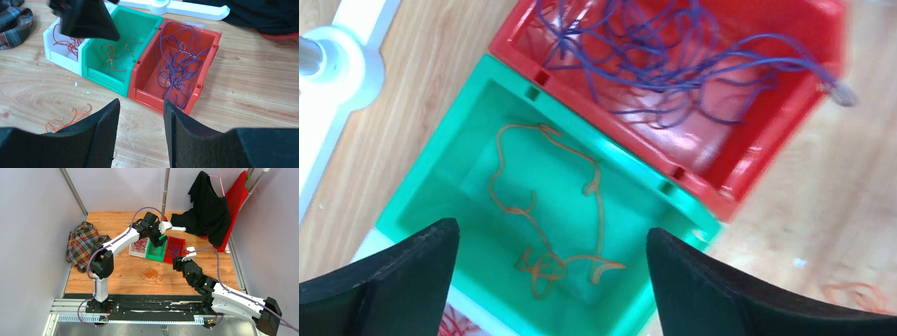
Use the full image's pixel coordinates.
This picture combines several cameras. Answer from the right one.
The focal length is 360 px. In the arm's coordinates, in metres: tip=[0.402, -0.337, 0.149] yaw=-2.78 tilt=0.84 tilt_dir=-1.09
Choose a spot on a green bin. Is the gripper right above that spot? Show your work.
Green bin: at (443, 157)
Where the gripper would land: (574, 204)
Offset right in the image ≈ -0.072 m
Offset up in the image ≈ 0.031 m
Image right, in the arm's axes = (cos(yaw), sin(yaw)) = (cos(-2.78), sin(-2.78)) = (-0.935, -0.354)
Image up, in the arm's axes = (-sin(yaw), cos(yaw)) = (0.354, -0.935)
Move = offset right × image right + offset up × image up = -0.072 × (-0.935, -0.354) + 0.031 × (0.354, -0.935) = (0.078, -0.003) m
Target = tip + move = (0.402, -0.337) + (0.078, -0.003) = (0.480, -0.340) m
Length of the move = √(0.078² + (-0.003)²) = 0.078 m
Lined up (within 0.02 m)? 0.078 ≥ 0.02, so no
